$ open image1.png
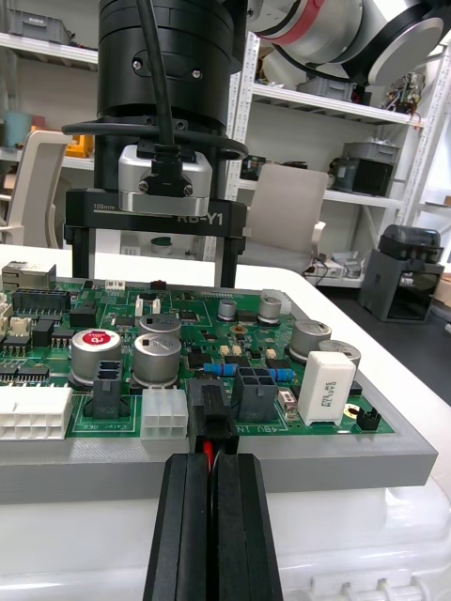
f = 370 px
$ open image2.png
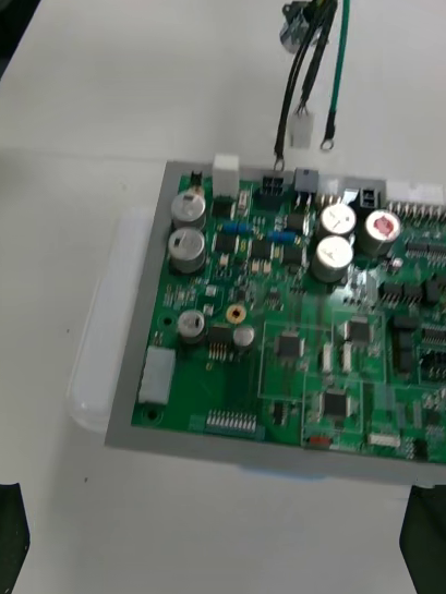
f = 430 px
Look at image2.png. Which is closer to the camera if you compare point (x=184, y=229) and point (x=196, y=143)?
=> point (x=184, y=229)
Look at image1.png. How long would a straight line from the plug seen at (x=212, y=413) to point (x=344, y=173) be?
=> approximately 118.2 inches
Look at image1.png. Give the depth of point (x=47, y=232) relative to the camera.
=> approximately 54.1 inches
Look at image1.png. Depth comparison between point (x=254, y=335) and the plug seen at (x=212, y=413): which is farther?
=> point (x=254, y=335)
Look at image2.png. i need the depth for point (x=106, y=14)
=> approximately 21.2 inches
